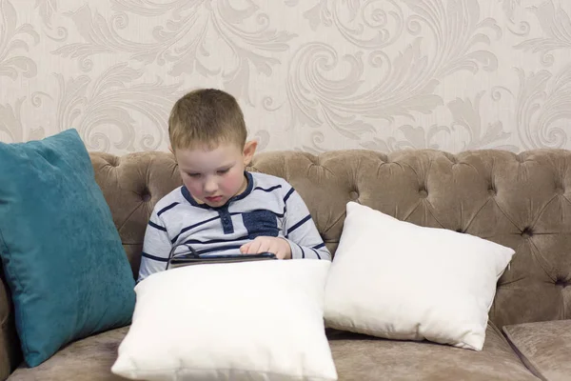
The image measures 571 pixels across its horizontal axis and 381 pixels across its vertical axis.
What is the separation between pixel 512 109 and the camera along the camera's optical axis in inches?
86.5

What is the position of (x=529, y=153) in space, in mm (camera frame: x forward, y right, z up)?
(2033, 680, 102)

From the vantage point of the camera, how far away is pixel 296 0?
6.98ft

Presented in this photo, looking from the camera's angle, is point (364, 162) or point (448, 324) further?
point (364, 162)

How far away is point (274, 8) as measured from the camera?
83.7 inches

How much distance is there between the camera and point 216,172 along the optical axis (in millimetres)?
1699

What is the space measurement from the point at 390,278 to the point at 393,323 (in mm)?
101

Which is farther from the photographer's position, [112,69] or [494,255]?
[112,69]

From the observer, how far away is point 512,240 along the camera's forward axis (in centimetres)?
195

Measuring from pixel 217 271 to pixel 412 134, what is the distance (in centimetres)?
101

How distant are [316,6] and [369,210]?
0.66 meters

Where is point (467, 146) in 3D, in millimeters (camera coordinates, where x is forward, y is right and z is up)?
(2197, 548, 133)

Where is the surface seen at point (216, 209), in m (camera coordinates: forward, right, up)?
(1.82, -0.17, -0.05)

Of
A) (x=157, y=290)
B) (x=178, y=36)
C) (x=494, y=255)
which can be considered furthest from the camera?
(x=178, y=36)

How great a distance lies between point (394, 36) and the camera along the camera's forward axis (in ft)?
7.07

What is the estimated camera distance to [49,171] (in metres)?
1.55

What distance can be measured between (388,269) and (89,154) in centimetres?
87

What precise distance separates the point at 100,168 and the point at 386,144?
84 cm

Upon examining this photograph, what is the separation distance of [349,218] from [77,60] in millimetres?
926

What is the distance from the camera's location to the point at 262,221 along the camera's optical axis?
1818 millimetres

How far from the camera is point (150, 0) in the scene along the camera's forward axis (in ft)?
6.92

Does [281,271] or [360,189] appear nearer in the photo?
[281,271]

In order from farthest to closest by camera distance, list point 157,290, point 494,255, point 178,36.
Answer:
point 178,36
point 494,255
point 157,290
